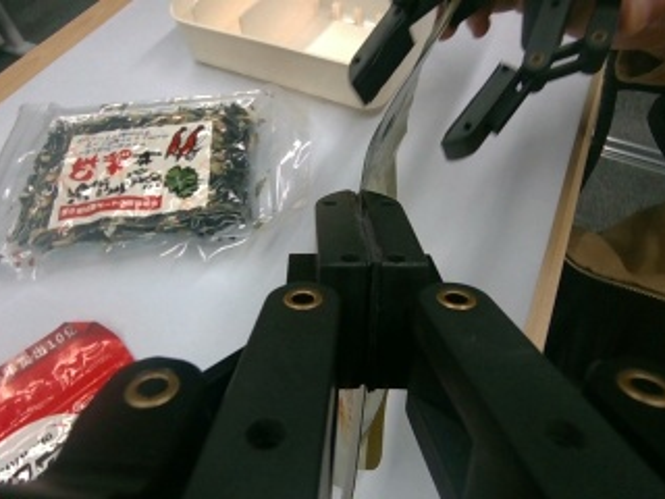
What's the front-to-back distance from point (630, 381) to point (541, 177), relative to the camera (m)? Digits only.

0.290

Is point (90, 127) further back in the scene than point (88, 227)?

Yes.

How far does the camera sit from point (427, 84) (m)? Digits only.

0.420

